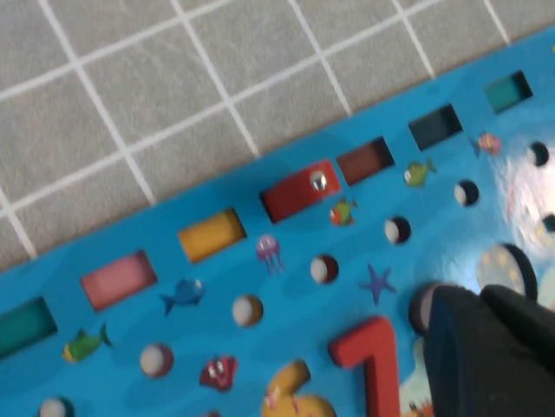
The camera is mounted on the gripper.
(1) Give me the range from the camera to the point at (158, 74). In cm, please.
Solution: 22.0
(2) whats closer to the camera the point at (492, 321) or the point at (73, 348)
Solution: point at (492, 321)
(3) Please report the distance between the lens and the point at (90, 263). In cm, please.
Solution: 20.0
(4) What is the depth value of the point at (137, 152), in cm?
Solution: 21.4
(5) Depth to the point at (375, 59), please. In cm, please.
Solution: 24.6
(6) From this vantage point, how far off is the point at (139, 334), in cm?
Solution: 20.3
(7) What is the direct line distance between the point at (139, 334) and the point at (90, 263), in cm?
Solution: 3.3
